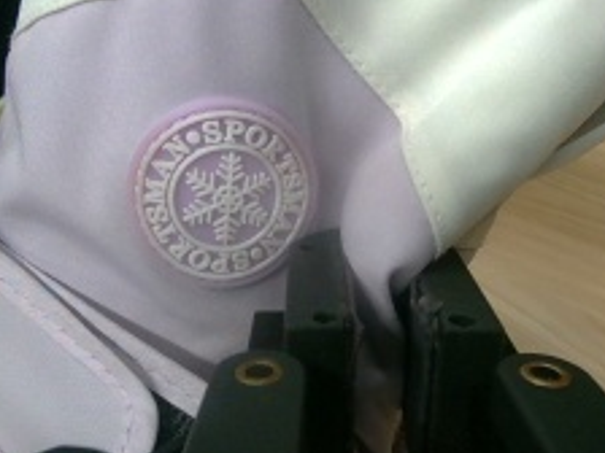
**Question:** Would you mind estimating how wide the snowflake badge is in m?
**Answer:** The width across the snowflake badge works out to 0.027 meters.

